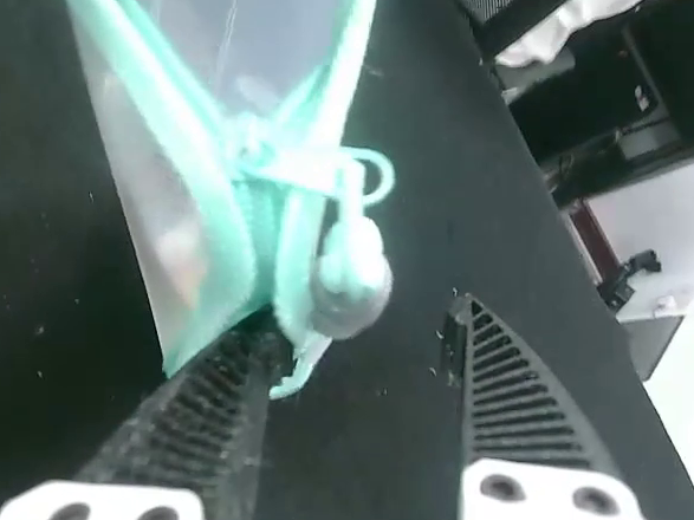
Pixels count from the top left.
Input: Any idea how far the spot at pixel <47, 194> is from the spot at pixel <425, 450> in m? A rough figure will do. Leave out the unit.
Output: 0.26
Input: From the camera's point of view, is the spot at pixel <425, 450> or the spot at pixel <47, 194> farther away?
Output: spot at pixel <425, 450>
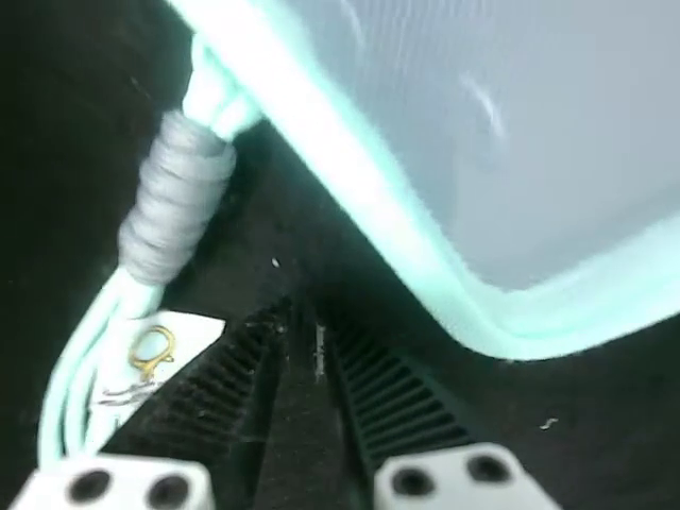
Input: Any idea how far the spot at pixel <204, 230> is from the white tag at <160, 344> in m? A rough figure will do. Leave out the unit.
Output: 0.04
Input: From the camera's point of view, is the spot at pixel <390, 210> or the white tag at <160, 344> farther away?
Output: white tag at <160, 344>
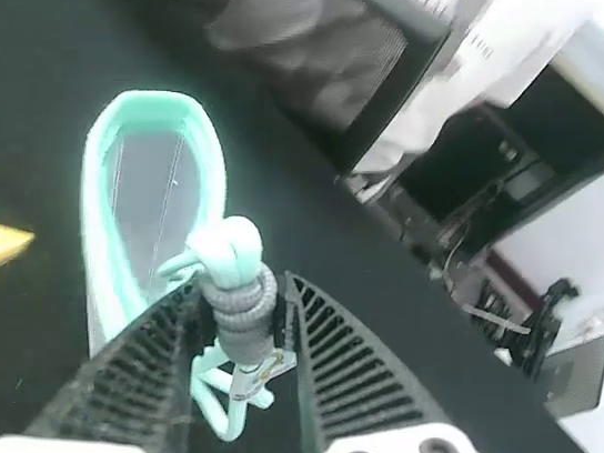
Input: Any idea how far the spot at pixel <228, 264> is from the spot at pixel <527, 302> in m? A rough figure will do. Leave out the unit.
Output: 1.51
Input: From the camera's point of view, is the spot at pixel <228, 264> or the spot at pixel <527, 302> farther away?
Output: spot at pixel <527, 302>
